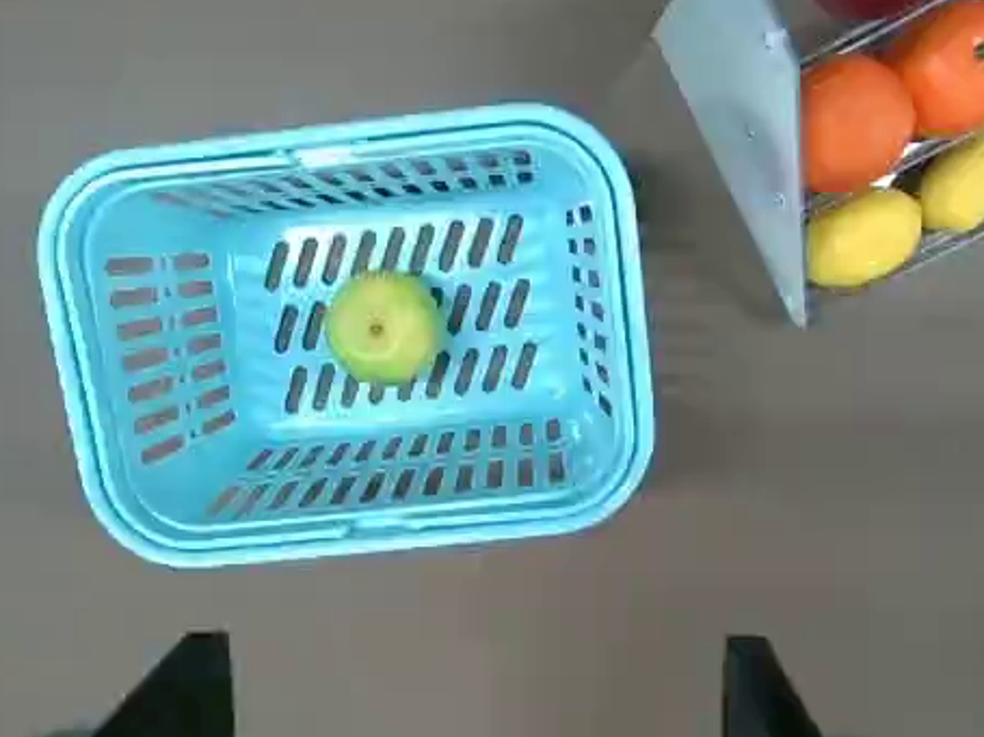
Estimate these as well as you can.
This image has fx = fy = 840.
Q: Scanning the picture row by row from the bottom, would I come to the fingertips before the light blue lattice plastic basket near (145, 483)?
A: yes
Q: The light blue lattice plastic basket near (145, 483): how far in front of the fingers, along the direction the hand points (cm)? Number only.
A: 33.2
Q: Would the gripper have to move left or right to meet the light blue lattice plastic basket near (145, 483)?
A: left
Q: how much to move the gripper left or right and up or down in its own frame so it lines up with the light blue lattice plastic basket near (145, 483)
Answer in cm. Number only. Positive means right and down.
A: -22.4, 5.5
